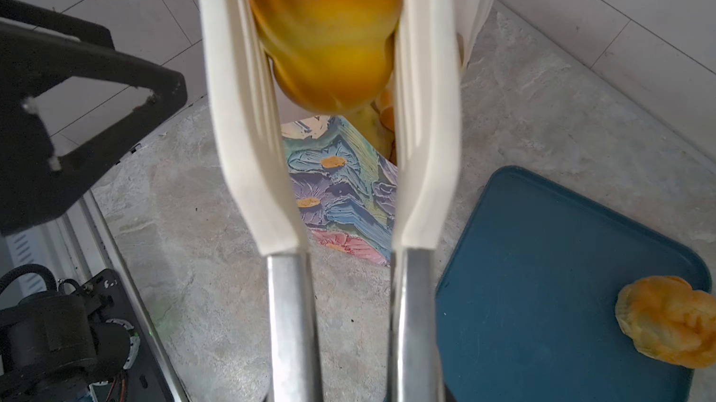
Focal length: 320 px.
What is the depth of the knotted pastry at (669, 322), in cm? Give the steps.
Real size: about 8.6 cm
Opposite edges: (660, 361), (681, 278)
Size in pixels = sqrt((681 - 660)^2 + (361 - 278)^2) = 86 px
Depth = focal length * real size / size in pixels = 320 * 8.6 / 86 = 32.0 cm
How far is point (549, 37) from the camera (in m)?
0.542
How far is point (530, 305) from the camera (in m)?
0.387
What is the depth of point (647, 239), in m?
0.404
